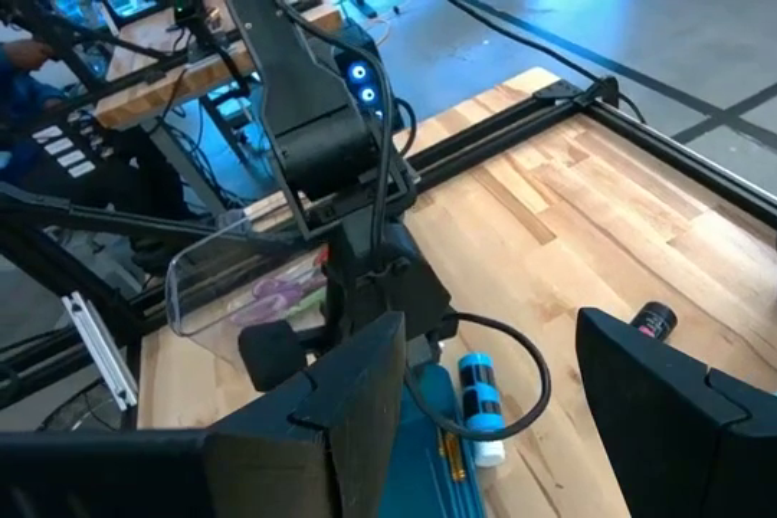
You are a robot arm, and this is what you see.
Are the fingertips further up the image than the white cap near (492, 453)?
Yes.
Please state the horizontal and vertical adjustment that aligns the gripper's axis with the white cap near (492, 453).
0.8 in right / 9.4 in down.
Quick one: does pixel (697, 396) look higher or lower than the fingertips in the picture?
Lower.
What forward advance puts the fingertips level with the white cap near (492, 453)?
8.4 in forward.
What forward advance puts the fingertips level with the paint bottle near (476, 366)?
10.2 in forward.
